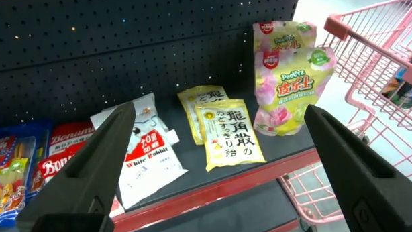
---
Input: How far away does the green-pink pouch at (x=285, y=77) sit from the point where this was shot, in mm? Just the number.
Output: 460
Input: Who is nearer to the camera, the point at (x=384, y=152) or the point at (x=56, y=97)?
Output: point at (x=56, y=97)
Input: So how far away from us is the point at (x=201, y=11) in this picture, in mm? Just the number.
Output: 506
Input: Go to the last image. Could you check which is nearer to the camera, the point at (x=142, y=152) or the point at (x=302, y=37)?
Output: point at (x=142, y=152)
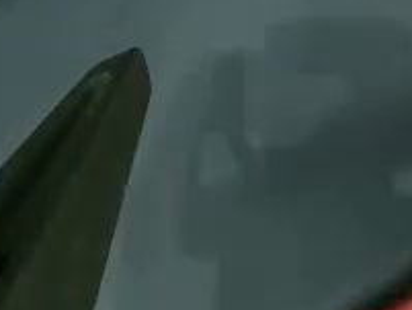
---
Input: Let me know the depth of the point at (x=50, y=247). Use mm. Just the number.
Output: 96
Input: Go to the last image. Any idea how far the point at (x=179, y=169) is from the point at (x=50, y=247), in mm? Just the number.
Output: 110
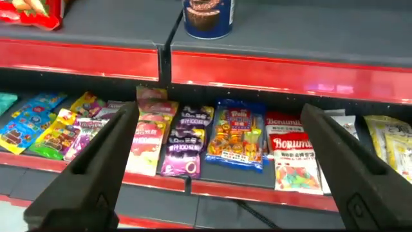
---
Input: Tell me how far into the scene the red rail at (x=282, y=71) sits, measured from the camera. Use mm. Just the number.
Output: 253
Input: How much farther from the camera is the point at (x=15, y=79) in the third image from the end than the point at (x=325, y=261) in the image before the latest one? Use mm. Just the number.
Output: 270
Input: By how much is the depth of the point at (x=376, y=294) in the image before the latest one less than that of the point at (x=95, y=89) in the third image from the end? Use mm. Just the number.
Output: 356
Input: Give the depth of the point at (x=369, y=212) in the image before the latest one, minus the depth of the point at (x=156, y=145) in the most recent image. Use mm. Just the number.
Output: -436
